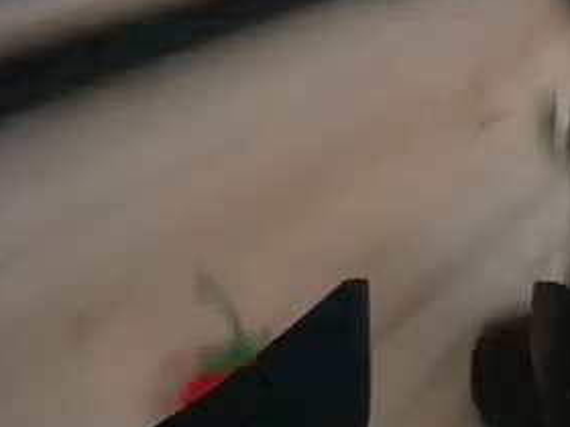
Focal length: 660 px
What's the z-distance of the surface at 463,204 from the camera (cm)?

About 30.3 cm

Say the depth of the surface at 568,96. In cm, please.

About 36.3 cm

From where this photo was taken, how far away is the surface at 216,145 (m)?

About 0.250 m

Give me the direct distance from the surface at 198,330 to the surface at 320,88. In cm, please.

About 11.3 cm

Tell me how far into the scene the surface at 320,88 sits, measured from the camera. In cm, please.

About 27.8 cm

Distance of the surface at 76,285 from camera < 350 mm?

Yes

